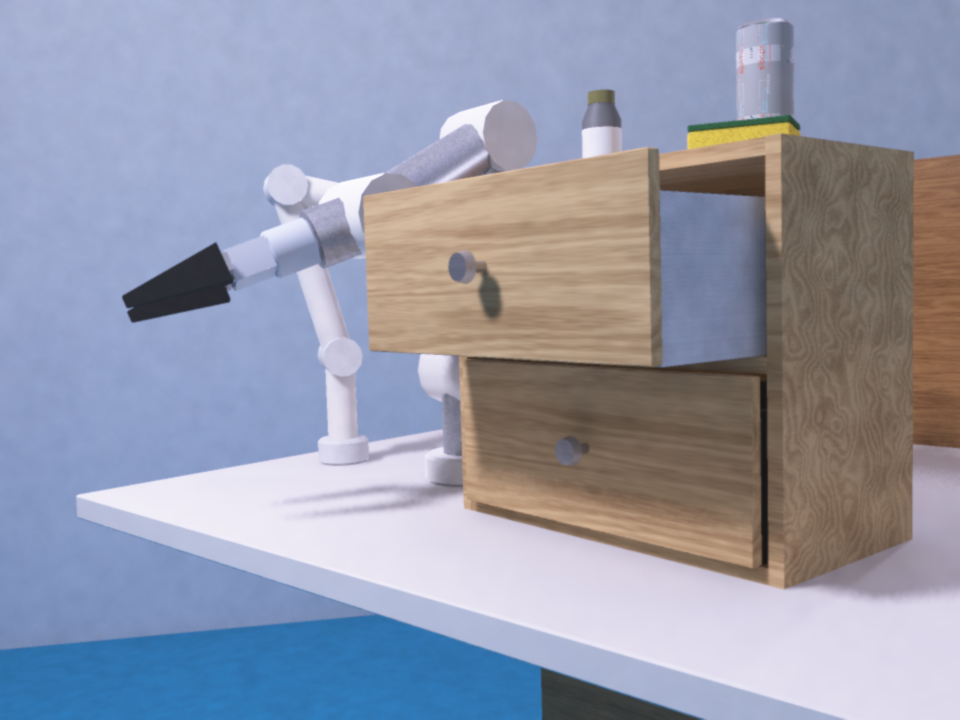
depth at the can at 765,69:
35.1 inches
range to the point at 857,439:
31.8 inches
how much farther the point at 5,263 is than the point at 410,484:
78.3 inches
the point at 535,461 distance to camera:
37.1 inches
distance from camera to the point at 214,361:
131.2 inches
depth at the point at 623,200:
26.6 inches
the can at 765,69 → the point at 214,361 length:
107.5 inches
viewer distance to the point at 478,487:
39.9 inches
